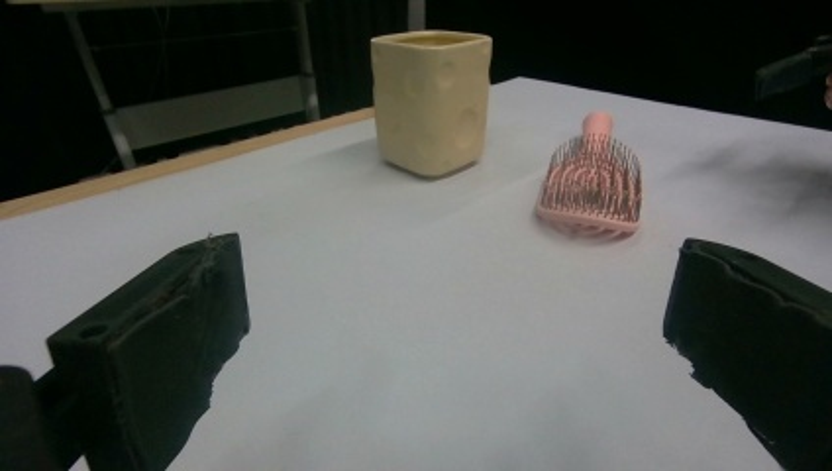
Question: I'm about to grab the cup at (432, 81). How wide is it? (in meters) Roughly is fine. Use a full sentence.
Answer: The physical width of the cup at (432, 81) comes out to 0.10 meters.

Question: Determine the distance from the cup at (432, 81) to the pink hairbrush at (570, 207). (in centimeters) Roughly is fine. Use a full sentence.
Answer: Between the cup at (432, 81) and the pink hairbrush at (570, 207), the distance is 14 centimeters.

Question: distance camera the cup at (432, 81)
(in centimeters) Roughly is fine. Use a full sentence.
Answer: The depth of the cup at (432, 81) is 33 centimeters.

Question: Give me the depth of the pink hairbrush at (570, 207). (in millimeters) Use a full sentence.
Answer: Measured from the camera, the pink hairbrush at (570, 207) is 301 millimeters away.

